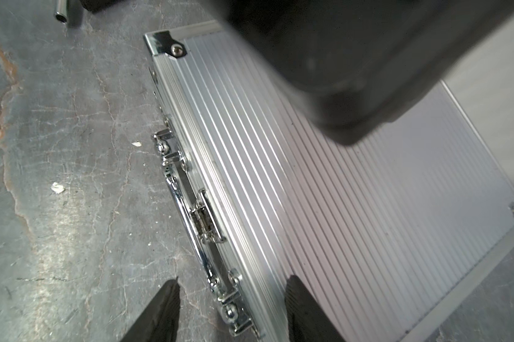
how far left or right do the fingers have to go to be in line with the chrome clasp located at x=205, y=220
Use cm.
left: 1.4 cm

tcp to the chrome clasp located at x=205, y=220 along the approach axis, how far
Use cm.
about 3.2 cm

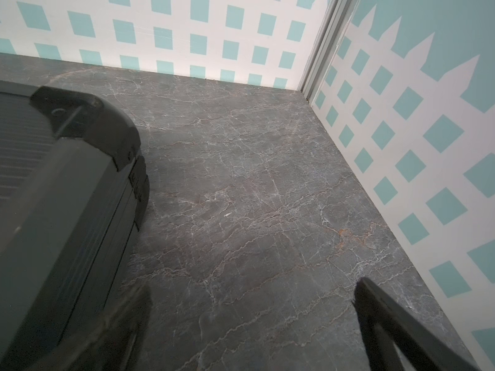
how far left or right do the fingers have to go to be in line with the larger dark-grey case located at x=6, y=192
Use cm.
left: 10.1 cm

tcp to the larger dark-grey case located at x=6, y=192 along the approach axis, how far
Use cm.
about 1.1 cm

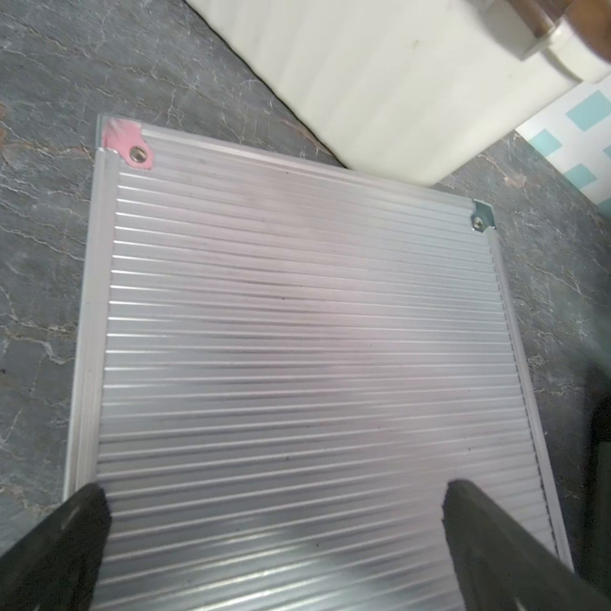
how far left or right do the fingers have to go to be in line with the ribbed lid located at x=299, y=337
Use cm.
right: 1.3 cm

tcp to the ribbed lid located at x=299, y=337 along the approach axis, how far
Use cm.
about 8.9 cm

